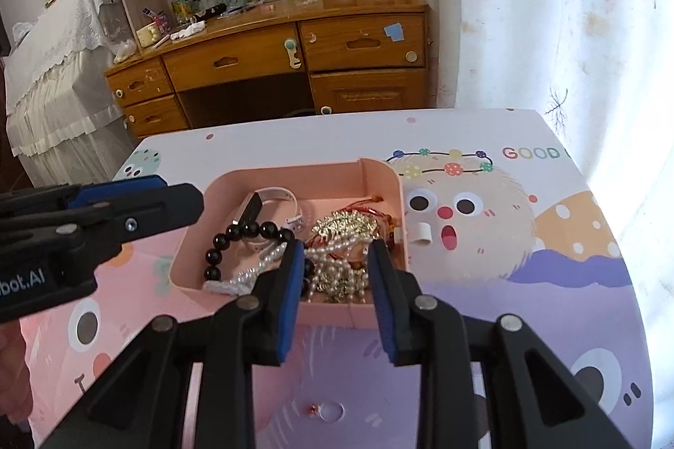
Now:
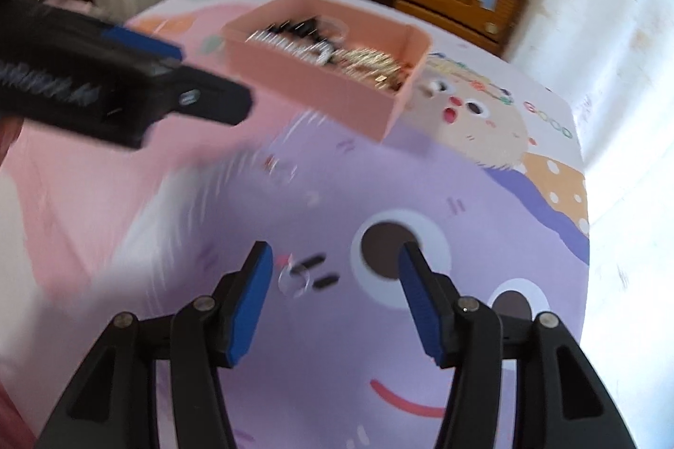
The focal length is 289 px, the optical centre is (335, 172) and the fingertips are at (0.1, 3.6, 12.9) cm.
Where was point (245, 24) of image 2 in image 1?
[189, 257]
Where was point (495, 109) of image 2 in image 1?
[483, 188]
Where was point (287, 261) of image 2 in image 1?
out of view
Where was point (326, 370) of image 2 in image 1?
out of view
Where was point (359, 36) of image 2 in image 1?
[311, 192]
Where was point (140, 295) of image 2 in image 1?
out of view
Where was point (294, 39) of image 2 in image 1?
[252, 254]
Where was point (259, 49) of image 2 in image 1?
[222, 294]
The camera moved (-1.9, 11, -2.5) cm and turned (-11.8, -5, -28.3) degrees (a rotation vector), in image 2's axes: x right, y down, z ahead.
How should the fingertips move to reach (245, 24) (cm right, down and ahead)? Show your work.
In image 1: (189, 257)
Lens distortion: too large to triangulate
Depth: about 25.2 cm
Right of the camera: about -9.0 cm
Down from the camera: about -14.8 cm
Offset = (right, down, depth) - fingertips = (-9.0, -14.8, 25.2) - (0.1, 3.6, 12.9) = (-9.1, -18.4, 12.3) cm
Between the fingers? no
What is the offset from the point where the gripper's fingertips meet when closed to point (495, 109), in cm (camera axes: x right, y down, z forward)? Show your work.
In image 1: (483, 188)
Lens distortion: too large to triangulate
Depth: about 28.1 cm
Right of the camera: about 17.8 cm
Down from the camera: about -7.1 cm
Offset = (right, down, depth) - fingertips = (17.8, -7.1, 28.1) - (0.1, 3.6, 12.9) = (17.7, -10.7, 15.2) cm
Between the fingers? no
